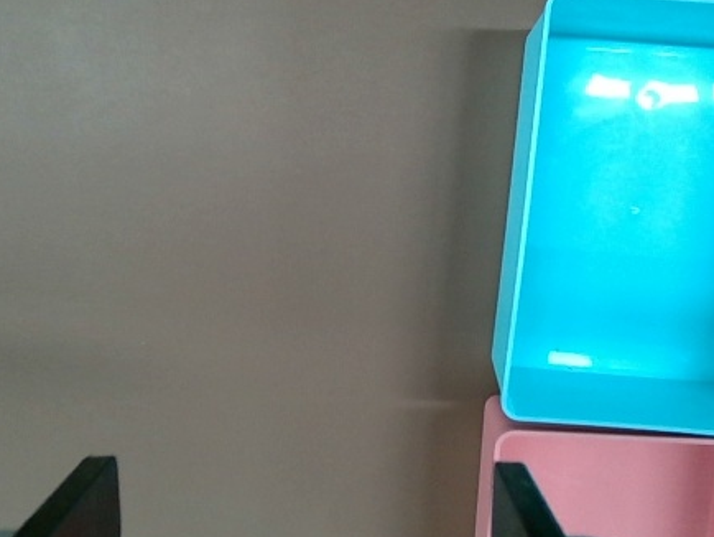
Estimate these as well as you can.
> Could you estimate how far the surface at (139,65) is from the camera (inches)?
I'd say 21.9 in.
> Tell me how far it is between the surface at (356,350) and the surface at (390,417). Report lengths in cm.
Roughly 7.3 cm in a straight line.
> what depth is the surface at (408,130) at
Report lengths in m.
Estimated at 0.561 m.
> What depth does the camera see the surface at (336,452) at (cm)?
Roughly 61.3 cm from the viewpoint.
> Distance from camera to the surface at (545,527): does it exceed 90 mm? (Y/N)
Y
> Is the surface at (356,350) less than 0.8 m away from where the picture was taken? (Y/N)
Y
